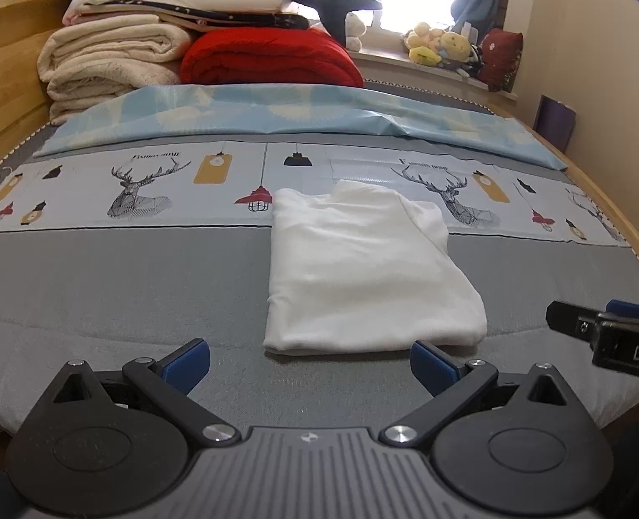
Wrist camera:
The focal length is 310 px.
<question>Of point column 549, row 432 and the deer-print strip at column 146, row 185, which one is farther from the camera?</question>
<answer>the deer-print strip at column 146, row 185</answer>
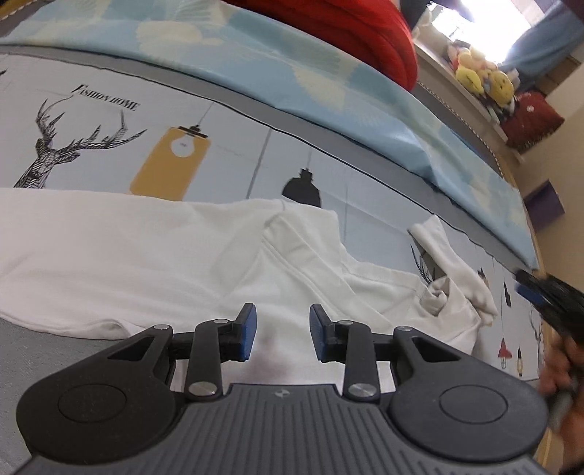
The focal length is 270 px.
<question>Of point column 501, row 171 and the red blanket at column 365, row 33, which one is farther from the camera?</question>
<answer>point column 501, row 171</answer>
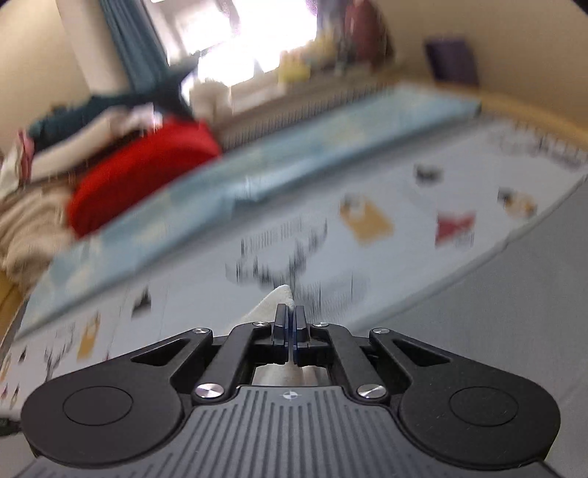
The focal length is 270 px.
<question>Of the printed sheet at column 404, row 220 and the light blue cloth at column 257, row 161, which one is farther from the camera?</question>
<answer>the light blue cloth</answer>
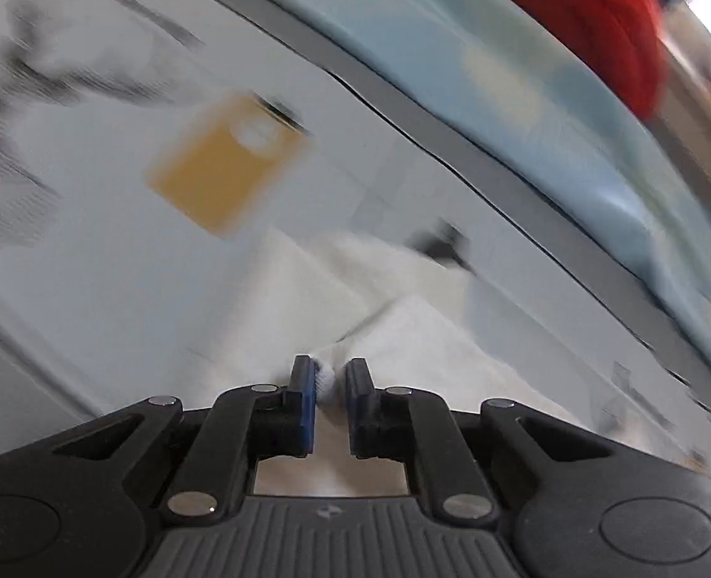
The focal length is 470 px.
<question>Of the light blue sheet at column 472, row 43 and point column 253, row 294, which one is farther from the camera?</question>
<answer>the light blue sheet at column 472, row 43</answer>
